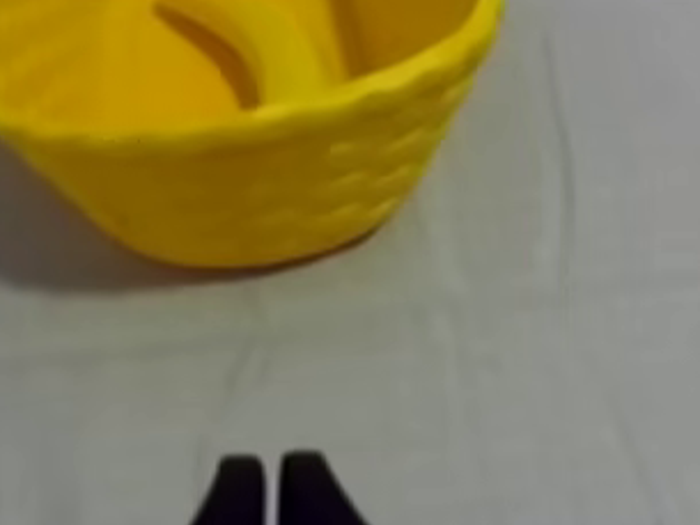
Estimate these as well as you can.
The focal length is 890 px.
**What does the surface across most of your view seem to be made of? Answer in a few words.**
Pale, creased cloth

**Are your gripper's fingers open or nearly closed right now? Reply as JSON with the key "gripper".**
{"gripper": "nearly closed"}

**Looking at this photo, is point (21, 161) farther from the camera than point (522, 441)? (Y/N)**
Y

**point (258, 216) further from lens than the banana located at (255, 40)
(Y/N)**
N

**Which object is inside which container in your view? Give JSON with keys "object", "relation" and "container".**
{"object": "curved yellow thing that looks like a banana", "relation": "in", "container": "yellow basket"}

